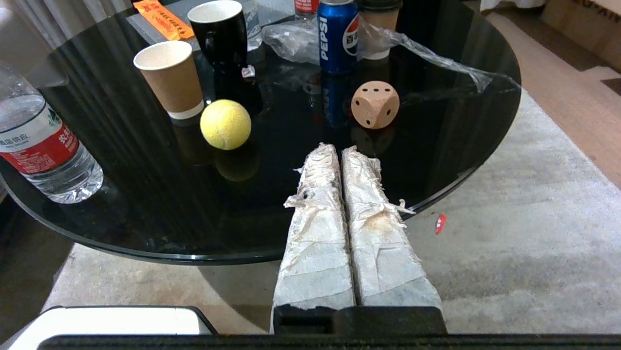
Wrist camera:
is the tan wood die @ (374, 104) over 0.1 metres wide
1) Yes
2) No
2
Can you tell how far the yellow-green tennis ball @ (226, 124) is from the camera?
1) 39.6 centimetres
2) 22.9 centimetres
1
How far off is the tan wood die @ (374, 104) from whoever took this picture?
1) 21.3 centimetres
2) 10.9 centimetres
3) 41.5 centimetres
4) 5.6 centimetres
3
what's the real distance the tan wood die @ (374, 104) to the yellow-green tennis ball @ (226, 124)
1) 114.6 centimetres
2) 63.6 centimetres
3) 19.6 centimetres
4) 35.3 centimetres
3
